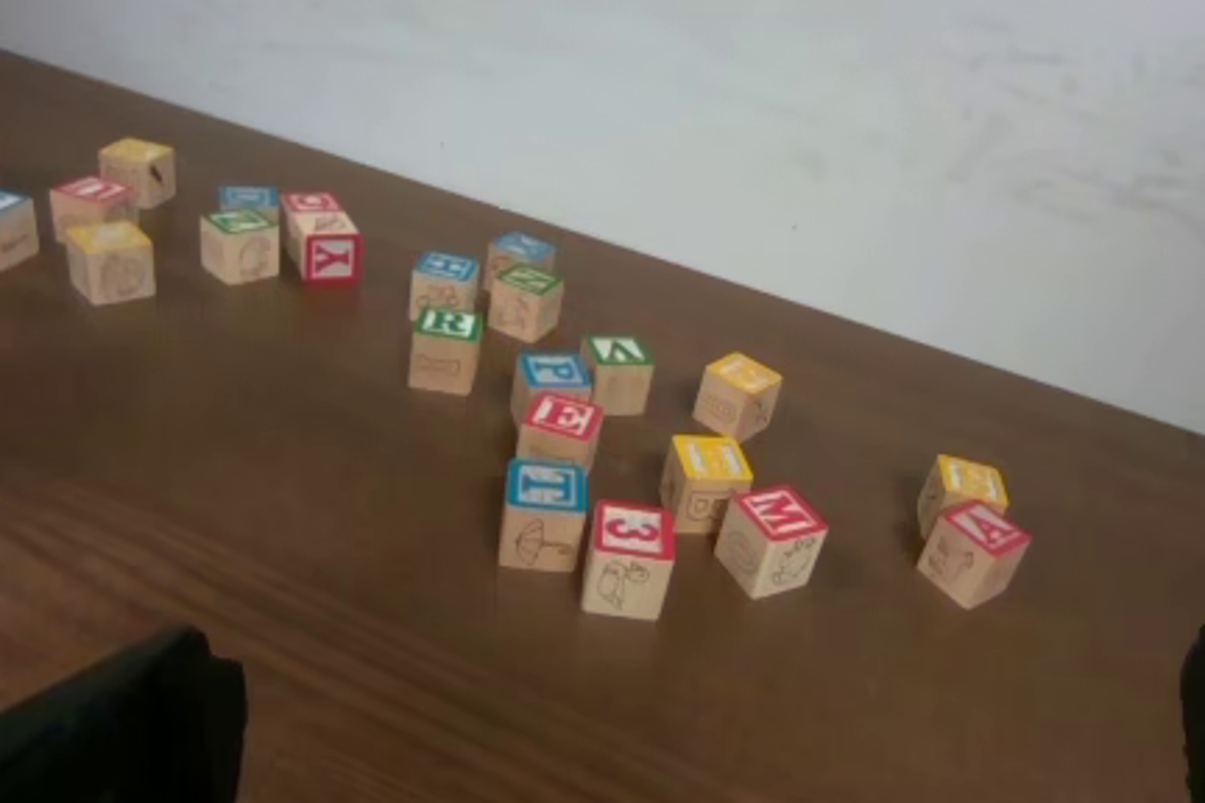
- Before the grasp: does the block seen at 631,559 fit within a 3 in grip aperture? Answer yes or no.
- Yes
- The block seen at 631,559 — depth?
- Approximately 12.9 in
